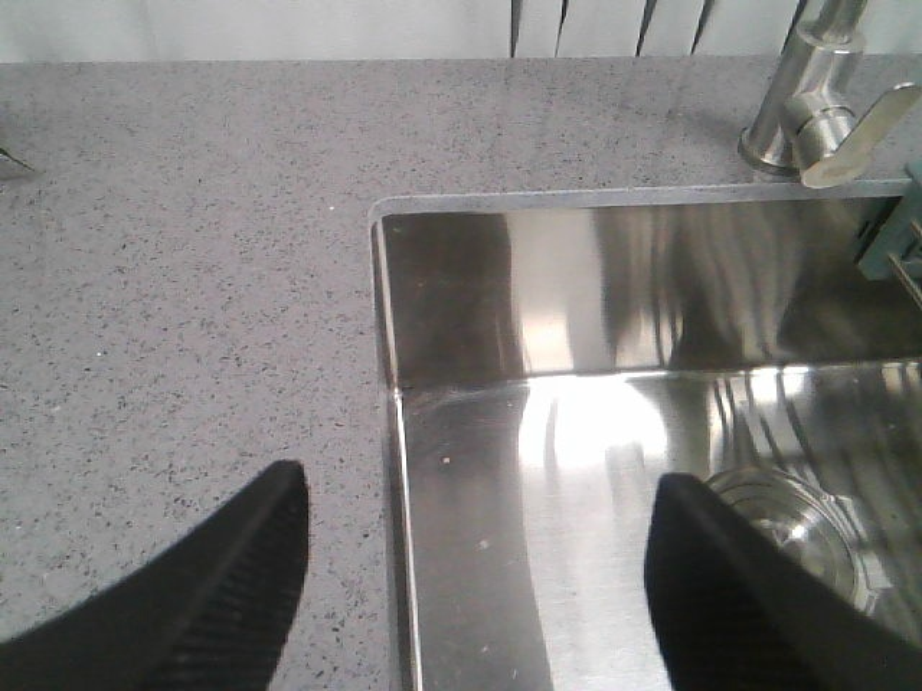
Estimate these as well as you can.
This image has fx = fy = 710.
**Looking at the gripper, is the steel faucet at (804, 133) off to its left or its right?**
I'd say right.

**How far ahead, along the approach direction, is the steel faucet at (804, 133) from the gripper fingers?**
That'd be 348 mm.

